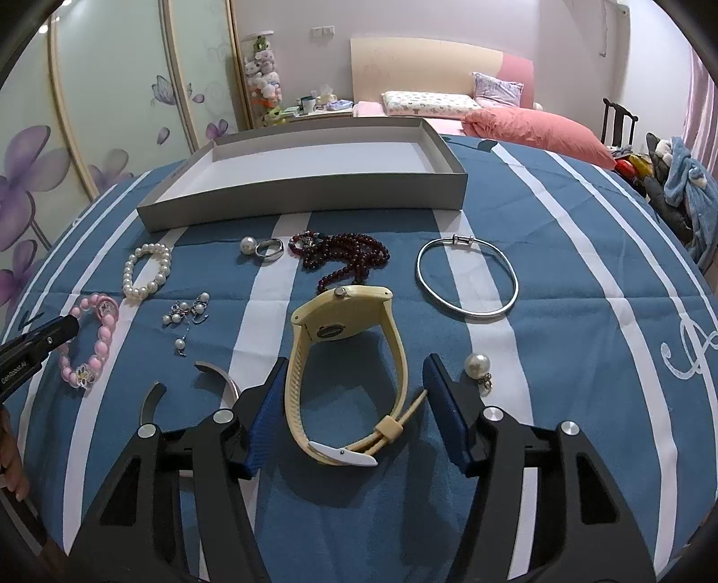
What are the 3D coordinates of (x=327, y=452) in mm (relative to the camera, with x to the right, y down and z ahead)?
(-11, 59, 88)

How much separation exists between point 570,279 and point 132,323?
1.093ft

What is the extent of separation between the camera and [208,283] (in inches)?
7.08

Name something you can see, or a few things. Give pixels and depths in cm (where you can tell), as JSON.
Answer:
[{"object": "pearl bracelet", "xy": [148, 269]}, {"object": "empty grey box tray", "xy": [314, 200], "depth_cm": 21.8}, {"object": "cream watch", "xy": [346, 359], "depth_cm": 13.8}, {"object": "dark red bead necklace", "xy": [346, 256]}, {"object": "pink bracelet", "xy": [106, 334]}, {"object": "single pearl earring", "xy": [477, 364], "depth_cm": 12.1}]

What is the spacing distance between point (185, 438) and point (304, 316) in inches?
2.79

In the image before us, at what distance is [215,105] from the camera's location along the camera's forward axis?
1.347 m

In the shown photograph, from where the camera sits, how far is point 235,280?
0.181 metres

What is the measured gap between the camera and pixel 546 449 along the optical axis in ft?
0.188

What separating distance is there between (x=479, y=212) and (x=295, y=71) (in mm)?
2209

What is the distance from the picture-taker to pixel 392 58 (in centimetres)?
148.6

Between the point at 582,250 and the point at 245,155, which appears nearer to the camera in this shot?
the point at 582,250

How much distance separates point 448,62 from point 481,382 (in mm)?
2283

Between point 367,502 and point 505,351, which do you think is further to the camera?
point 505,351

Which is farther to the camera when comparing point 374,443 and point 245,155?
point 245,155

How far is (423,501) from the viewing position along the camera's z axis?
8.9 centimetres

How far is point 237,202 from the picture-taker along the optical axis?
8.55 inches

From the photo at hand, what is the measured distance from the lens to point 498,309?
0.500 feet

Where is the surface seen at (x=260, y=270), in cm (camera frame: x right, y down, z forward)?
(-6.9, -1.4, 18.5)
